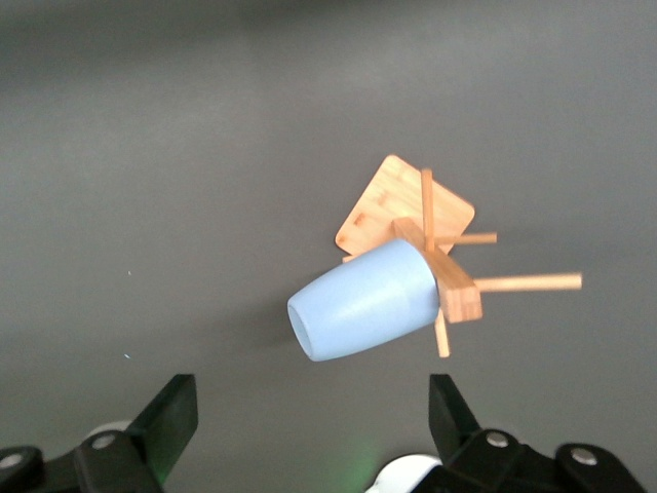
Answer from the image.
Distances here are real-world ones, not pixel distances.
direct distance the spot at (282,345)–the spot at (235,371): 9.7 cm
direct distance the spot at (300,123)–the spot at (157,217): 27.1 cm
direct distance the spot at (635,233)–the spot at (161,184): 73.8 cm
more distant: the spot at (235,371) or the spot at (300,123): the spot at (235,371)
